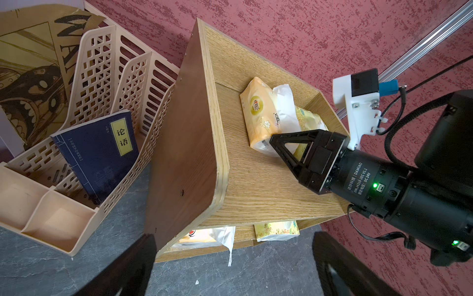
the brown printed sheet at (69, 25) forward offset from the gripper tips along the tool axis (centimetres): 30
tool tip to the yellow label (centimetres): 39
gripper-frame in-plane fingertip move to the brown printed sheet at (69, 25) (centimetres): 30 to the left, 14 up
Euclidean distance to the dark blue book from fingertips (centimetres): 39
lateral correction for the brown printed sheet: left
